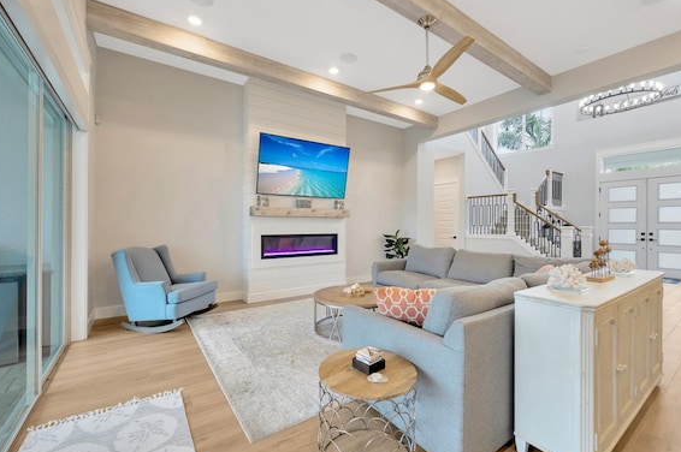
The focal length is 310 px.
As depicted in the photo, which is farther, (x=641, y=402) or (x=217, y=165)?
(x=217, y=165)

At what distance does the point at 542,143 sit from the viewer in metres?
8.98

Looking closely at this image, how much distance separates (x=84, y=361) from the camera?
2.88 m

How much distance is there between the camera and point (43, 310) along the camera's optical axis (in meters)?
2.59

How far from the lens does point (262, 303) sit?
479 cm

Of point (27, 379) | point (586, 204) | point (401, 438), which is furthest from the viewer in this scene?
point (586, 204)

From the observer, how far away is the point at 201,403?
7.32 feet

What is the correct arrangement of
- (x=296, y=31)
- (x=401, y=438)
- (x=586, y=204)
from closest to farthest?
1. (x=401, y=438)
2. (x=296, y=31)
3. (x=586, y=204)

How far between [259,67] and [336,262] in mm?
3371

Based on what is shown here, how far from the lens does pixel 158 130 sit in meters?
4.42

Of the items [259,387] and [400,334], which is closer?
[400,334]

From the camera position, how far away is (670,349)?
9.99 feet

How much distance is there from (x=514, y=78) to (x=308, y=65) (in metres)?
2.83

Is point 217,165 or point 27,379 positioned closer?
point 27,379

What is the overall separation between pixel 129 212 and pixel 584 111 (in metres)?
10.2

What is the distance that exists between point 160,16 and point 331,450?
14.5 feet

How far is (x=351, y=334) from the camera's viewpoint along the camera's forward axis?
7.17ft

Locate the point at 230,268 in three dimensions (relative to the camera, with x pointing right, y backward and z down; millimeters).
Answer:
(-1728, -4993, 673)

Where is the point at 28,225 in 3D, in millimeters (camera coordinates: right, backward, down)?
(-2199, -2269, -4)

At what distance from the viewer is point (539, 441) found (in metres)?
1.59

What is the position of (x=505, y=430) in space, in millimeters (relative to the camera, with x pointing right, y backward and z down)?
(917, -1715, 1135)

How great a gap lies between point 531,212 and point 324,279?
15.3ft

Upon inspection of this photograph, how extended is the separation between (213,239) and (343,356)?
12.1 feet
